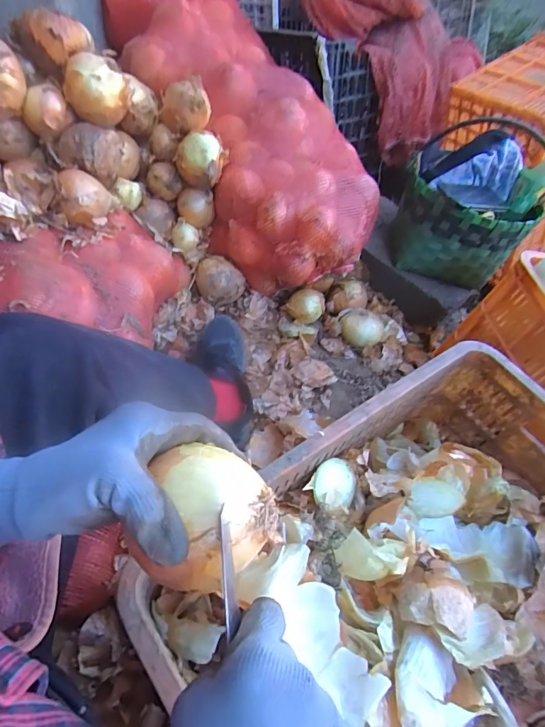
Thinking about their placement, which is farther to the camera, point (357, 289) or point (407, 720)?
point (357, 289)

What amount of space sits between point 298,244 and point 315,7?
57.2 centimetres

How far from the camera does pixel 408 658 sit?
38.7 cm

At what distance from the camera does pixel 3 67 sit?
0.595 meters

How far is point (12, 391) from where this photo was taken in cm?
33.9

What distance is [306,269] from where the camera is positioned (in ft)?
2.728

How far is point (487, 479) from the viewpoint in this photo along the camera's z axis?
54.6cm

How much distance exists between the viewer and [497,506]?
0.547 metres

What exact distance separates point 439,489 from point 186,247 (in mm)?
629

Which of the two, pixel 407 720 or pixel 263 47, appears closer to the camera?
pixel 407 720

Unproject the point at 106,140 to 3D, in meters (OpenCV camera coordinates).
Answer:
(-0.283, -0.377, 0.716)

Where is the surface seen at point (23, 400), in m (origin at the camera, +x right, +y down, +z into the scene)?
(-0.210, 0.031, 0.344)

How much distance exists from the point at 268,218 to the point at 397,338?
38.4 centimetres

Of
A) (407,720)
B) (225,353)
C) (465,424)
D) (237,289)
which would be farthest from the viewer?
(237,289)

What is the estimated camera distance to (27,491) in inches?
9.30

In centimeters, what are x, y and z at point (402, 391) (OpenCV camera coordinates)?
(15.1, 3.4, 50.2)

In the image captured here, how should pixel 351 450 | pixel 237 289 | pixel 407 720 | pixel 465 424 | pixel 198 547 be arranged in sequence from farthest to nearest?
pixel 237 289 > pixel 465 424 > pixel 351 450 > pixel 407 720 > pixel 198 547

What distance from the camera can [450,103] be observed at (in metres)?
1.090

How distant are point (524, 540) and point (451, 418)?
0.624 feet

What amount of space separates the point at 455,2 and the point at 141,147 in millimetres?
1207

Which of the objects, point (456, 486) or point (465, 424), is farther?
point (465, 424)

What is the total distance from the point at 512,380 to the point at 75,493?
52.0 centimetres

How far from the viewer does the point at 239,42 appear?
2.989ft
